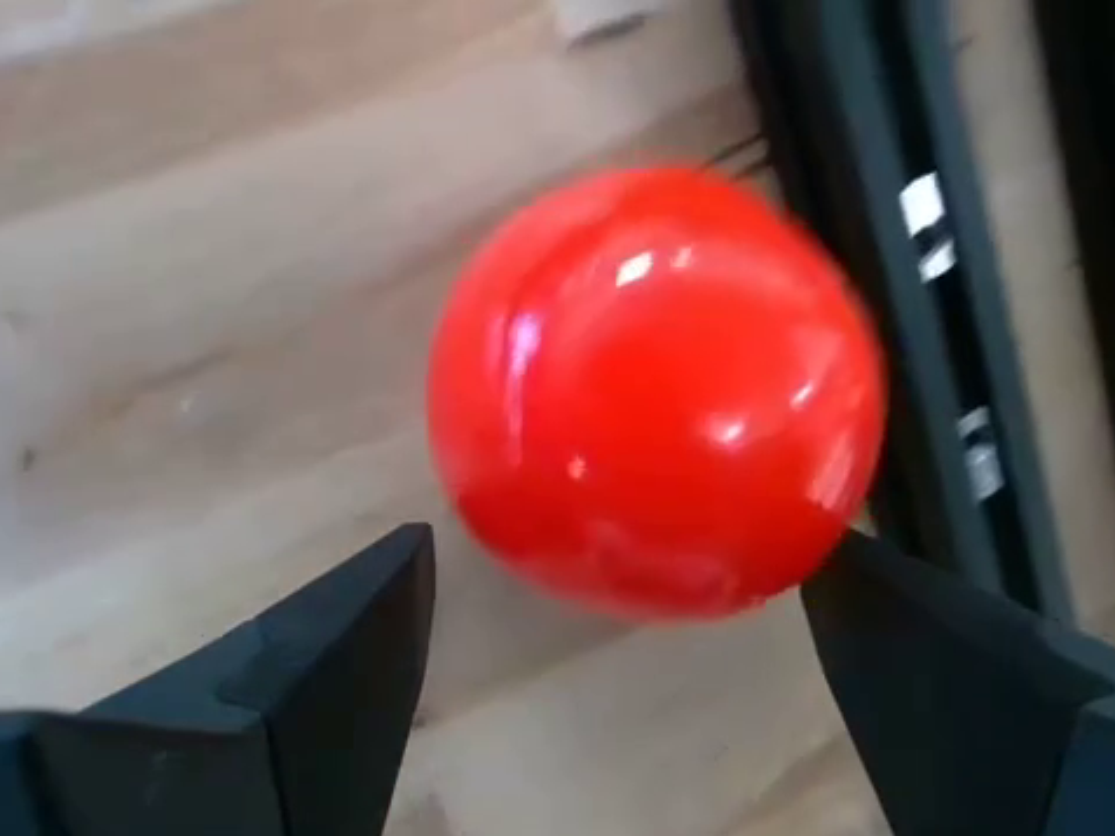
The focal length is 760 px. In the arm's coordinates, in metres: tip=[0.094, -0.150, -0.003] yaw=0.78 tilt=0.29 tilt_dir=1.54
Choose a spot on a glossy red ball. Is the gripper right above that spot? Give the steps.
Glossy red ball: pixel (657, 387)
Going straight down, the gripper lands at: (627, 556)
Gap right in the image ≈ -0.004 m
Gap up in the image ≈ 0.027 m
Image right, in the arm's axes = (cos(yaw), sin(yaw)) = (cos(0.78), sin(0.78)) = (0.711, 0.703)
Image up, in the arm's axes = (-sin(yaw), cos(yaw)) = (-0.703, 0.711)
Move = gap right · image right + gap up · image up = -0.004 · (0.711, 0.703) + 0.027 · (-0.703, 0.711) = (-0.022, 0.016) m
New position = tip + move = (0.094, -0.150) + (-0.022, 0.016) = (0.072, -0.134) m
Length of the move = √((-0.022)² + 0.016²) = 0.027 m
Lined up (within 0.02 m)? 0.027 ≥ 0.02, so no
